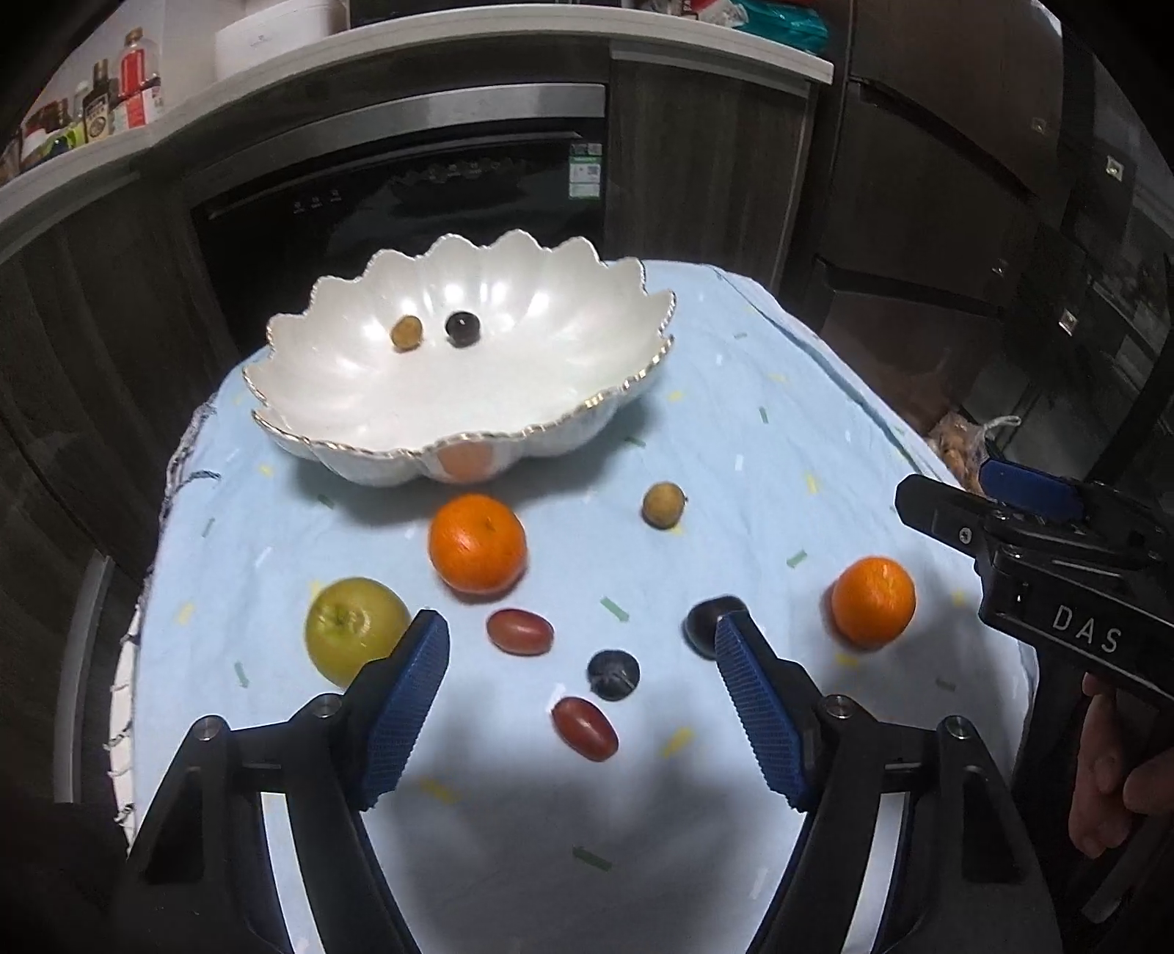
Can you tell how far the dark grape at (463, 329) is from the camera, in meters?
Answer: 0.316
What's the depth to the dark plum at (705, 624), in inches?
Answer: 7.0
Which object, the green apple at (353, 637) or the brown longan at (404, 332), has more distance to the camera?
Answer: brown longan
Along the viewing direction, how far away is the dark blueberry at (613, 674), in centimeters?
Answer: 17.0
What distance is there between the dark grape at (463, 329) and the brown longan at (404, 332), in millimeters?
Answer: 48
